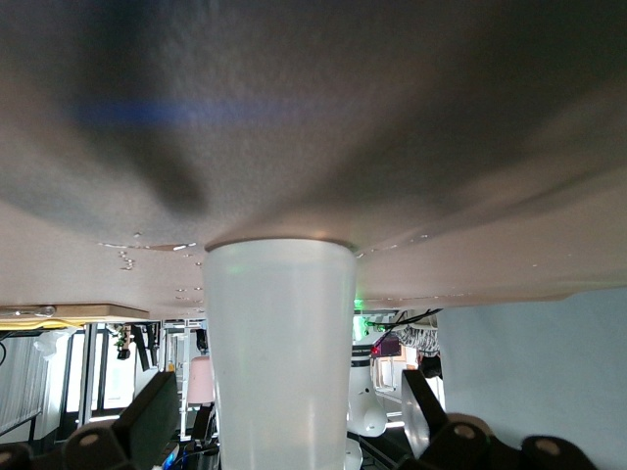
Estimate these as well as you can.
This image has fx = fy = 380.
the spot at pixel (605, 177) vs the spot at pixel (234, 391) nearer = the spot at pixel (605, 177)
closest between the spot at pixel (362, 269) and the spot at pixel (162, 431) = the spot at pixel (162, 431)
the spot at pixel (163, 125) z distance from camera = 6.8 cm
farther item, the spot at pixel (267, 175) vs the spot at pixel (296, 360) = the spot at pixel (296, 360)
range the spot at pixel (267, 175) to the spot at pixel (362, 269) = 17.3 cm
